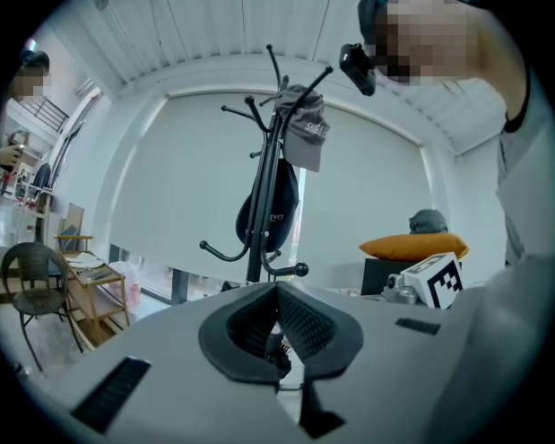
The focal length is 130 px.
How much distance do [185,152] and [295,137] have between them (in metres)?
1.12

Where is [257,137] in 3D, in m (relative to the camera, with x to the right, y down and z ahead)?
(-0.164, -0.704, 1.011)

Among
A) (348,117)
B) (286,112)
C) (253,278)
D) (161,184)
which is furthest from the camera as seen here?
(348,117)

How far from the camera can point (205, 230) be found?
884mm

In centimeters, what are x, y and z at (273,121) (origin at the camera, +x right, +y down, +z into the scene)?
(-1.0, -28.6, 33.1)

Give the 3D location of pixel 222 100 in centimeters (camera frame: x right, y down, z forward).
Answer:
(-57.2, -128.2, 106.4)

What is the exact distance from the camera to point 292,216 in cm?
34.2

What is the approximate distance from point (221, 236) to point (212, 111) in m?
1.23

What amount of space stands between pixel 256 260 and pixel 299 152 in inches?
11.46

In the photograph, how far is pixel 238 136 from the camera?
100.1cm

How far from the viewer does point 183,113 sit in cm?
101.5

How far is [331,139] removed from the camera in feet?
3.50

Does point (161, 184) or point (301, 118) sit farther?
point (161, 184)

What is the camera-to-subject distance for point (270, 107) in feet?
3.53

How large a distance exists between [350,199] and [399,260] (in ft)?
2.01

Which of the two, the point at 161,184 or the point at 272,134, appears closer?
the point at 272,134

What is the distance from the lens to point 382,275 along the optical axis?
0.56 meters

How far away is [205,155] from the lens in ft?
3.15

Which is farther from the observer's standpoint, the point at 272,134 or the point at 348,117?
the point at 348,117

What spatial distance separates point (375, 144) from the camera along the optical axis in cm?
111.5

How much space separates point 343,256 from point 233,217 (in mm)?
845

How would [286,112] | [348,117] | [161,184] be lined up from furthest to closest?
[348,117] > [161,184] > [286,112]

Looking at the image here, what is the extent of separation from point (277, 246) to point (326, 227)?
2.403ft
